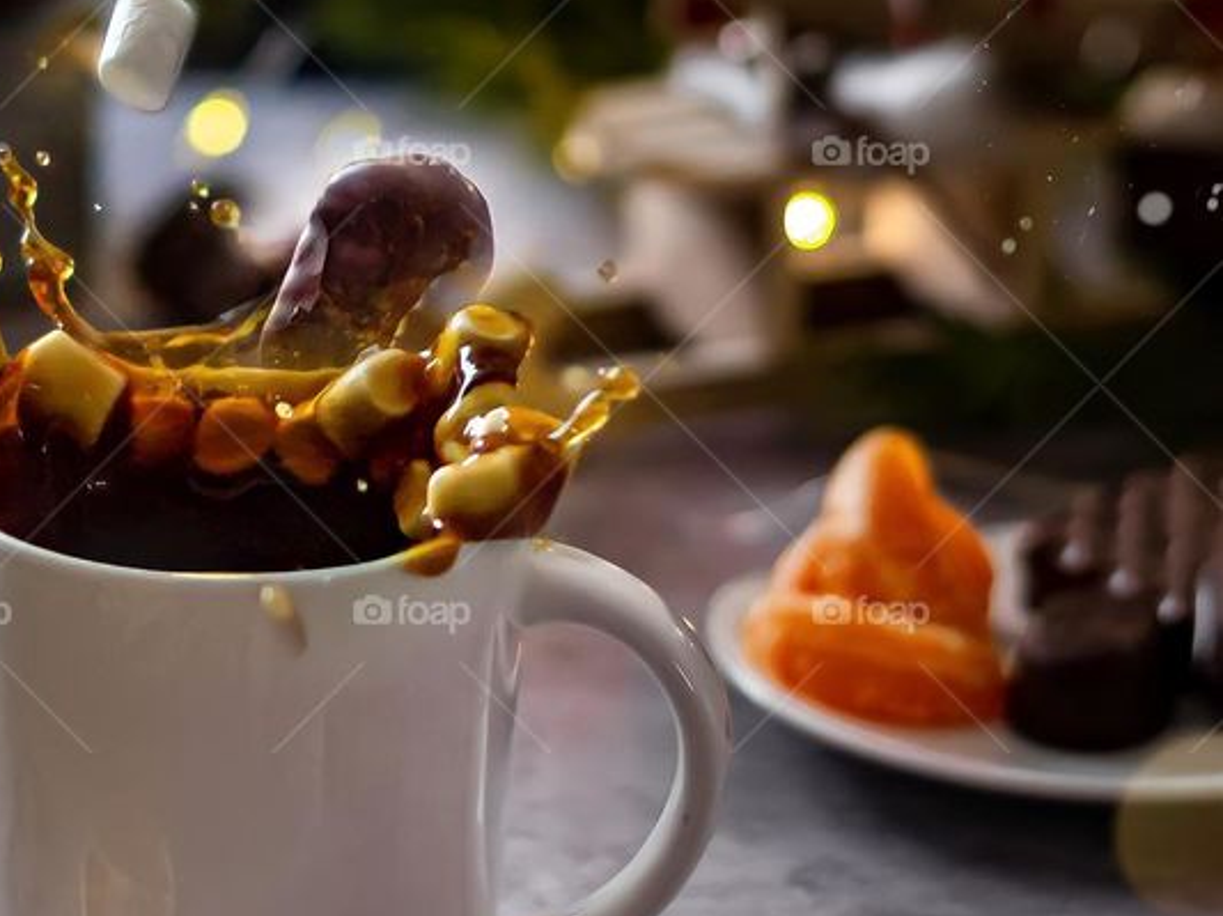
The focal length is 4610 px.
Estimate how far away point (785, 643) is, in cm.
80.0
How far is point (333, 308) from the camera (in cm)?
70.3
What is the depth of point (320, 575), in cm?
65.9
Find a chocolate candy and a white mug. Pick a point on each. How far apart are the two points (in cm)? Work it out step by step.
Chocolate candy: pixel (375, 258), depth ~ 70.0 cm
White mug: pixel (271, 813), depth ~ 66.4 cm
Difference across the image ~ 8.0 cm
Depth difference = 70.0 - 66.4 = 3.6 cm
Total distance = sqrt(difference across the image**2 + depth difference**2) = sqrt(8.0**2 + 3.6**2) = 8.8 cm
